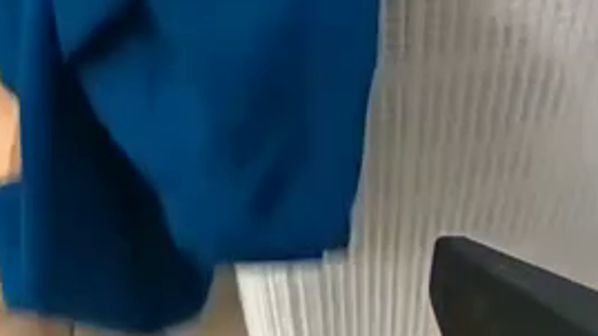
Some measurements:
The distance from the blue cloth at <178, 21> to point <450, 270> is 0.074 meters.
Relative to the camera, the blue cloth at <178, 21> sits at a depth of 0.145 meters.
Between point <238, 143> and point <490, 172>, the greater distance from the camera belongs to point <490, 172>.
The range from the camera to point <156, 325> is 0.287 meters.
